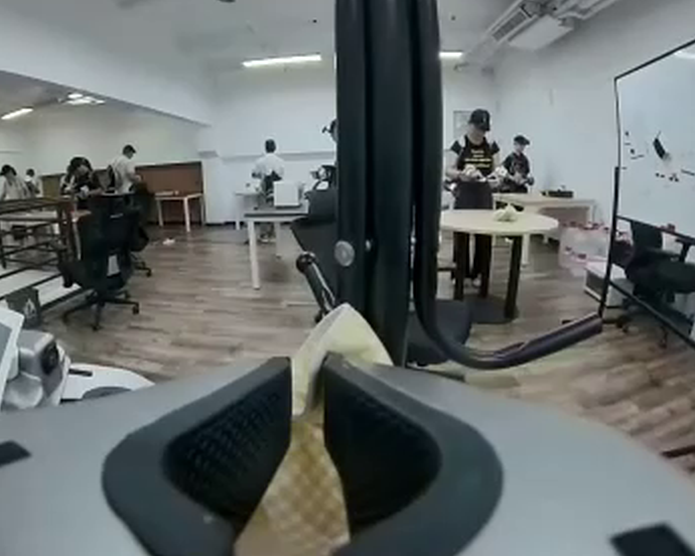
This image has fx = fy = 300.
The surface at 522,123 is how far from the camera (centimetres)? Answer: Looks like 428.3cm.
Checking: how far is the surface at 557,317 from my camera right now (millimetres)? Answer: I'd say 2213mm.
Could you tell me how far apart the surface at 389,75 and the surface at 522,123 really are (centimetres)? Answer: About 558.3cm.
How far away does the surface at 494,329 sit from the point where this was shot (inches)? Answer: It's roughly 84.9in from the lens.
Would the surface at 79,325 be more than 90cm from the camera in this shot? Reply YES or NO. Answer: YES
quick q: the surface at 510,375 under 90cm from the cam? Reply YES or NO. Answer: NO
